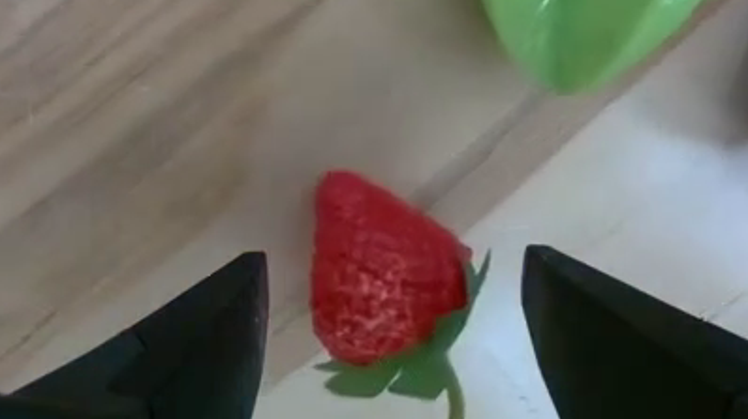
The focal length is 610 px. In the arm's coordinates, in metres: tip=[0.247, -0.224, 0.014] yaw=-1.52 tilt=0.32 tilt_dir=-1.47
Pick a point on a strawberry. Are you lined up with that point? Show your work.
Strawberry: at (384, 277)
Where the gripper would land: (392, 275)
Offset right in the image: about -0.003 m
Offset up in the image: about 0.002 m
Image right, in the arm's axes = (cos(yaw), sin(yaw)) = (cos(-1.52), sin(-1.52)) = (0.051, -0.999)
Image up, in the arm's axes = (-sin(yaw), cos(yaw)) = (0.999, 0.051)
Move = offset right * image right + offset up * image up = -0.003 * (0.051, -0.999) + 0.002 * (0.999, 0.051) = (0.002, 0.003) m
Goal = tip + move = (0.247, -0.224) + (0.002, 0.003) = (0.249, -0.221) m
Distance to move = sqrt(0.002^2 + 0.003^2) = 0.004 m
Lined up (within 0.02 m)? 0.004 < 0.02, so yes
